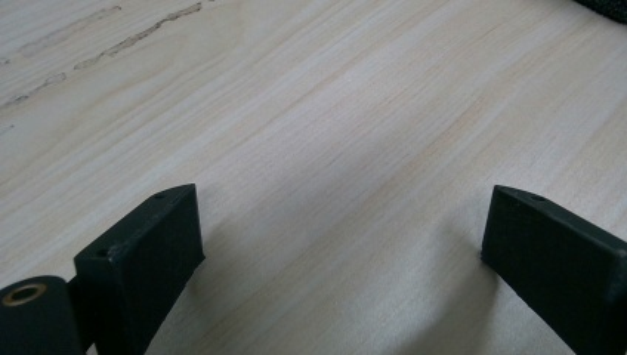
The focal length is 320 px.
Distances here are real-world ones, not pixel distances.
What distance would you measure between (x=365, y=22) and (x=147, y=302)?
139mm

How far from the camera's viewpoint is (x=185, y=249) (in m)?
0.08

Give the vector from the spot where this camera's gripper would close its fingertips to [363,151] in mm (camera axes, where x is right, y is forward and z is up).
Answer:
(8, 4, 17)

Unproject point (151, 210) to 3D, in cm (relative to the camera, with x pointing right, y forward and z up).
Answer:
(-3.6, 7.1, -0.7)

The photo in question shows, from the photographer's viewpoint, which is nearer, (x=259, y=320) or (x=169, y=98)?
(x=259, y=320)

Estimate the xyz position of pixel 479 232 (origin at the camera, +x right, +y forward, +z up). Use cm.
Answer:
(5.4, 10.4, -1.8)

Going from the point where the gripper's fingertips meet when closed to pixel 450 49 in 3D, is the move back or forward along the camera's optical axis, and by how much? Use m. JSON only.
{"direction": "forward", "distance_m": 0.026}

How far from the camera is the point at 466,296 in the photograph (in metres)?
0.10

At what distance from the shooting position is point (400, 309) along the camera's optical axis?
9.5 centimetres

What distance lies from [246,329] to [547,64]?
15.6 cm

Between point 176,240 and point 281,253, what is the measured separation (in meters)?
0.04

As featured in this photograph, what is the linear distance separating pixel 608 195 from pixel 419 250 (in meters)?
0.07

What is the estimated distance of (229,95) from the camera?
0.13m

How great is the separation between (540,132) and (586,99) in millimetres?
28

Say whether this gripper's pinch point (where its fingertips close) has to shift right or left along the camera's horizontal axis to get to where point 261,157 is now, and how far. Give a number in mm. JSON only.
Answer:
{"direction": "left", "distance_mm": 29}

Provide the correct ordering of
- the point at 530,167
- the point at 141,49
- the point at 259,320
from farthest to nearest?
1. the point at 141,49
2. the point at 530,167
3. the point at 259,320

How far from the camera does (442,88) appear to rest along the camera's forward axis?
0.427 ft

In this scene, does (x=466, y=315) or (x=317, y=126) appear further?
(x=317, y=126)

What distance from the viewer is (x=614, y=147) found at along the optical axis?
0.12m

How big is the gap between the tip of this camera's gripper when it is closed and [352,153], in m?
0.02

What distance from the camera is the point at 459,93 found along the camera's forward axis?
129mm

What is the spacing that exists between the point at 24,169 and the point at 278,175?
9.2 centimetres

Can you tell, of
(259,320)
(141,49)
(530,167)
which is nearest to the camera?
(259,320)

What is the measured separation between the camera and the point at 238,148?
0.12 metres

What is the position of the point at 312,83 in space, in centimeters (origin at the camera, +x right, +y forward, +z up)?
(0.0, 13.1, 3.8)

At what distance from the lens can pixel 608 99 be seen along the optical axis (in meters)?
0.13

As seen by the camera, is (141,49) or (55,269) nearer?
(55,269)
